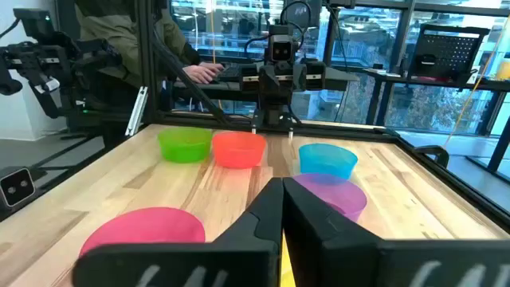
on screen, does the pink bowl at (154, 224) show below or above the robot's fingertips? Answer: below
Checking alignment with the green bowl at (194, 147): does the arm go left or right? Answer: left
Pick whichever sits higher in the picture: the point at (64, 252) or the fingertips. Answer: the fingertips
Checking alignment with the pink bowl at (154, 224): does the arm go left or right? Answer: left
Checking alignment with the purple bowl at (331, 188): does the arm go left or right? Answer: right
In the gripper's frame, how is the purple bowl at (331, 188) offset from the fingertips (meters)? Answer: right: 0.112 meters, down: 0.169 meters, forward: 0.289 meters
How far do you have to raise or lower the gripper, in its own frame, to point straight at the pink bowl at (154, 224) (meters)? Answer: down: 0.144 meters
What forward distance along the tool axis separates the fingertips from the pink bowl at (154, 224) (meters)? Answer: 0.159 meters
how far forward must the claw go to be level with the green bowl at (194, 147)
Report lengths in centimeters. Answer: 39.8 centimeters
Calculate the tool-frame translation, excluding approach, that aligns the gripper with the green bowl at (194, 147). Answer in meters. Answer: left: 0.146 meters, down: 0.136 meters
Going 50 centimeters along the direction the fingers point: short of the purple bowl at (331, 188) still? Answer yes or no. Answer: no
